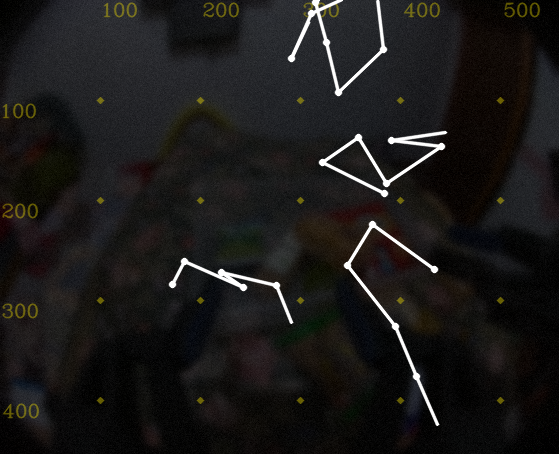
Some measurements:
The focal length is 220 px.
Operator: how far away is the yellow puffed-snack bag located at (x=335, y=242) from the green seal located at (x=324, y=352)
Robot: 100 mm.
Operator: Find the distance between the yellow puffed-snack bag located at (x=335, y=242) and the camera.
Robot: 197 mm.
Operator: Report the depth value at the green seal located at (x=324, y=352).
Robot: 145 mm.
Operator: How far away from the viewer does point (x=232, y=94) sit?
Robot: 1109 mm.
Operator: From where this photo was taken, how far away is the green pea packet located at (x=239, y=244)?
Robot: 243 mm.
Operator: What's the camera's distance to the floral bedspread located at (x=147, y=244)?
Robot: 264 mm.
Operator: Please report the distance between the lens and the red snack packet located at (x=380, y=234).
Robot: 245 mm.
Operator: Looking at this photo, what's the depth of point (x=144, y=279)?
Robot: 219 mm.
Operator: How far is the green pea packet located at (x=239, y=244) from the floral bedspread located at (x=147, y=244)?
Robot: 145 mm.
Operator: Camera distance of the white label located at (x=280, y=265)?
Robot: 215 mm.
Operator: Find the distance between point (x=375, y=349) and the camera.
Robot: 63 mm.
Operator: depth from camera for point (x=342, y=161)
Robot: 539 mm.
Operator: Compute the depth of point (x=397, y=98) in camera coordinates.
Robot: 1329 mm.
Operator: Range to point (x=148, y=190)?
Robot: 401 mm.
